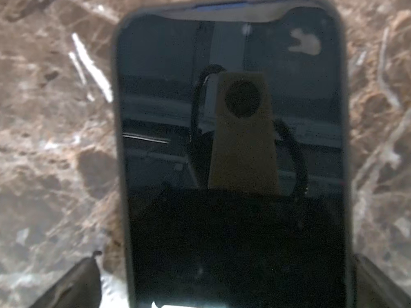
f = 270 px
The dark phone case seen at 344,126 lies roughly 6.3 cm from the fingertips.
